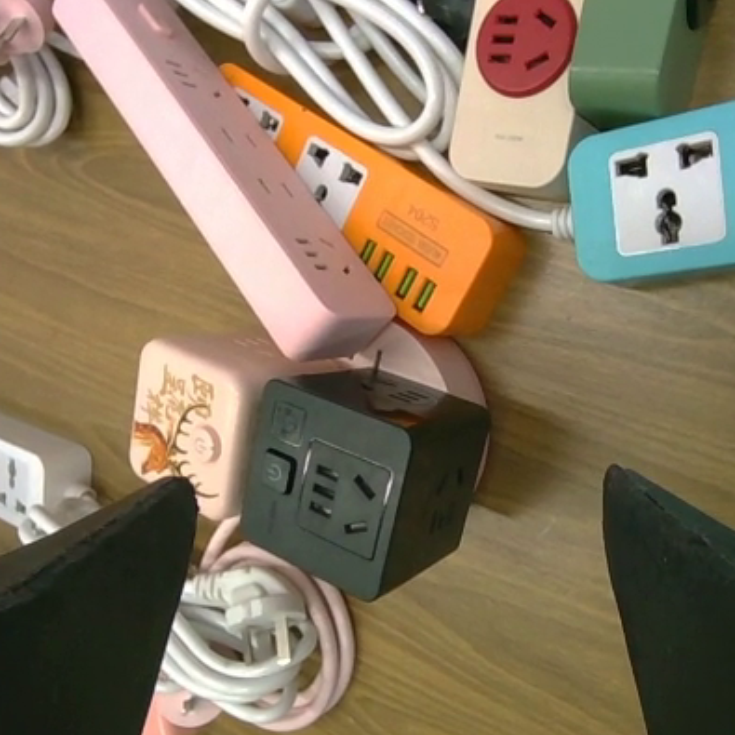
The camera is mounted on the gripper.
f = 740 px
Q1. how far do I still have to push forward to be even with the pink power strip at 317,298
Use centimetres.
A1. 10.1 cm

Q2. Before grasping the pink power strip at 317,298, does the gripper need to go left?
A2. yes

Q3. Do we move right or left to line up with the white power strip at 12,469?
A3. left

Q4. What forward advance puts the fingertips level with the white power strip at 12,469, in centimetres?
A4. 15.7 cm

